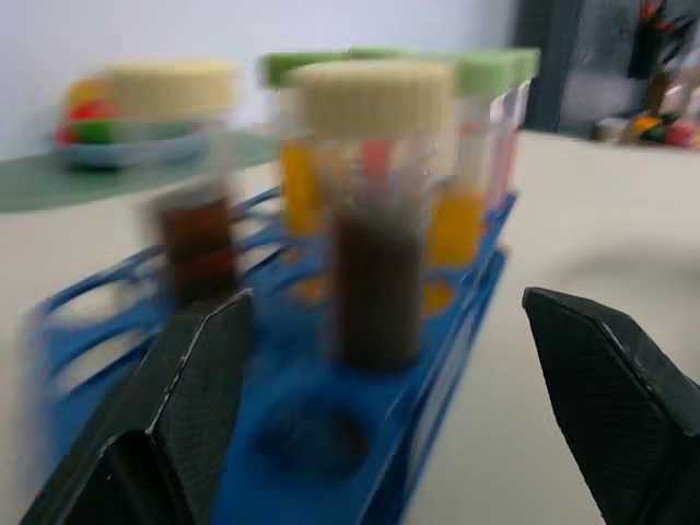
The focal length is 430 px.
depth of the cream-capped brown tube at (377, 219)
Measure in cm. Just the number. 10.1
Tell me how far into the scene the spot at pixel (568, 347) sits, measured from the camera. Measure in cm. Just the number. 8.3
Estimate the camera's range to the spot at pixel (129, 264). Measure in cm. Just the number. 17.4
